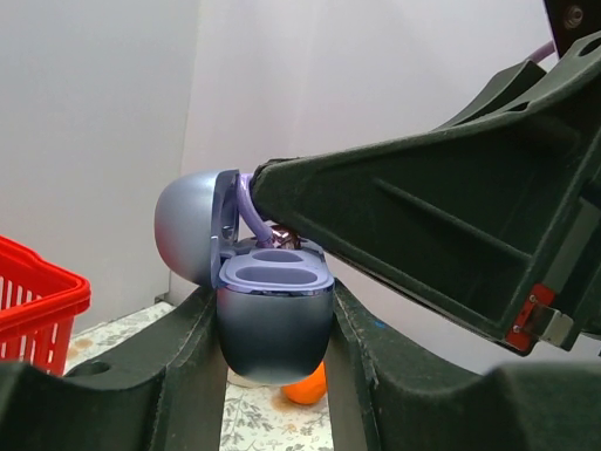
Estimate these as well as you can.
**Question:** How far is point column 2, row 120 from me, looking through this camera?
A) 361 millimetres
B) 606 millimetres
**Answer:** B

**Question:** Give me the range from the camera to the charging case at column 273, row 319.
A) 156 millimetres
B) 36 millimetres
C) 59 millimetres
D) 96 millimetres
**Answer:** D

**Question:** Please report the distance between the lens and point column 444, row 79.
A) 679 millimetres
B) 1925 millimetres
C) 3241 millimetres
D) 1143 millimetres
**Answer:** A

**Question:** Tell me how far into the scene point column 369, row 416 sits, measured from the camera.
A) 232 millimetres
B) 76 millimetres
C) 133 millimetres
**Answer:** B

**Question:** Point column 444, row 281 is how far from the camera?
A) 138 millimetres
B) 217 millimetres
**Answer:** A

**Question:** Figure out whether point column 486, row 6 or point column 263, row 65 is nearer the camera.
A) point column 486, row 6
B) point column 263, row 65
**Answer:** A

